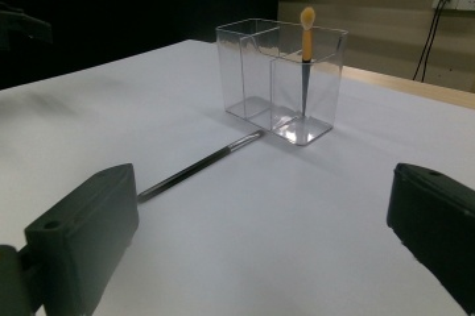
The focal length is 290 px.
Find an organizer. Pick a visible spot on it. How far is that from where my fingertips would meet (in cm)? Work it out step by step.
Where the fingertips would meet: at (259, 174), depth: about 11.2 cm
Organizer: at (257, 73), depth: about 28.6 cm
Ahead = object depth - fingertip depth = 28.6 - 11.2 = 17.4 cm
Right of the fingertips: about 1.2 cm
Down from the fingertips: about -9.1 cm
Total distance = sqrt(ahead^2 + right^2 + down^2) = sqrt(17.4^2 + 1.2^2 + (-9.1)^2) = 19.7 cm
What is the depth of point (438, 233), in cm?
7.5
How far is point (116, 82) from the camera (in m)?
0.482
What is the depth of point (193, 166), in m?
0.267
